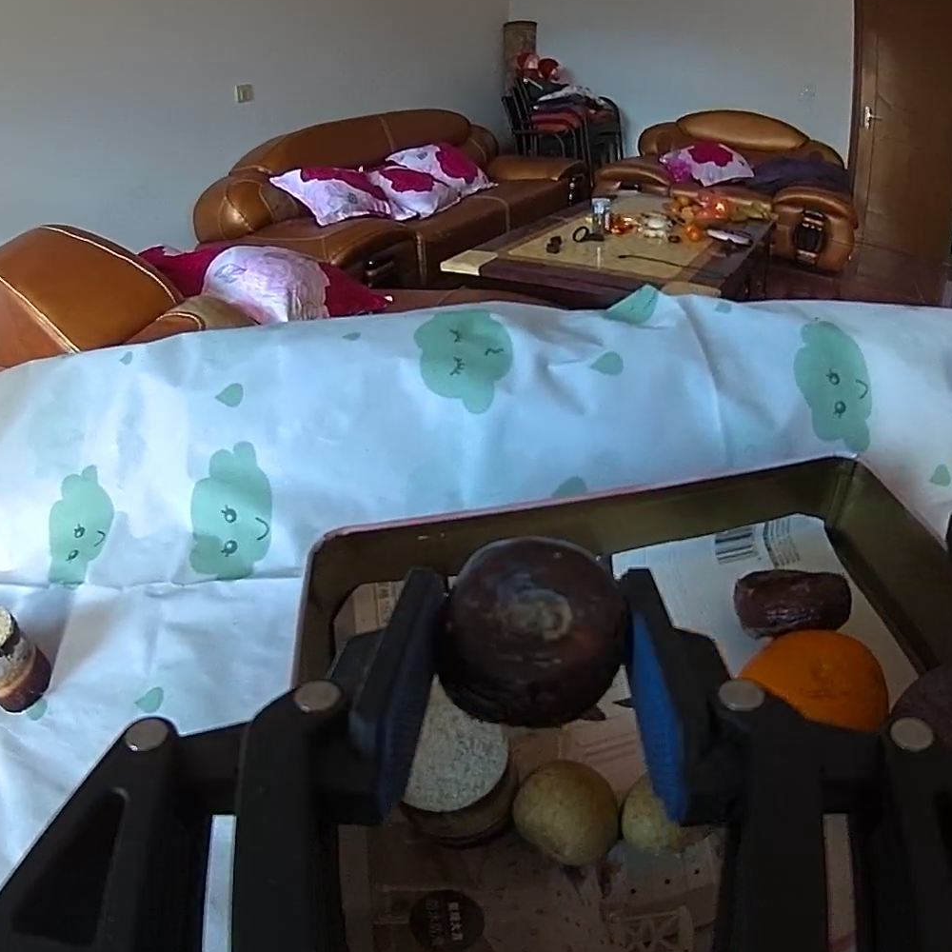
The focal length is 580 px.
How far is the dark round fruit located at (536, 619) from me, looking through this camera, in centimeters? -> 10.1 centimeters
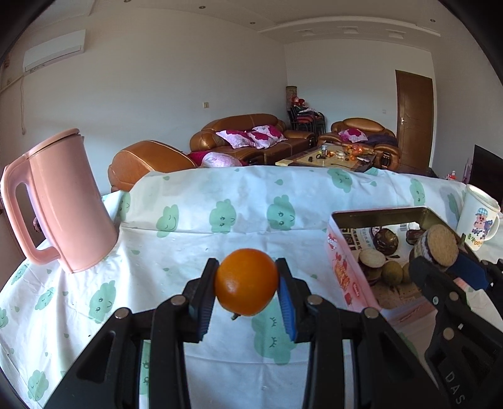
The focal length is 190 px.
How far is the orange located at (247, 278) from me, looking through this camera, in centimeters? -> 9.4 centimeters
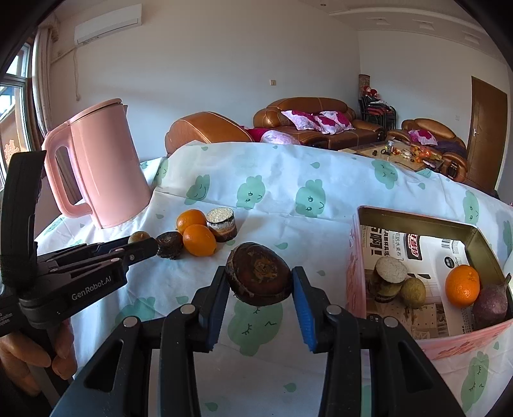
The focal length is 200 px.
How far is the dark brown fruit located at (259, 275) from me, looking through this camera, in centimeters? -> 10.5 centimeters
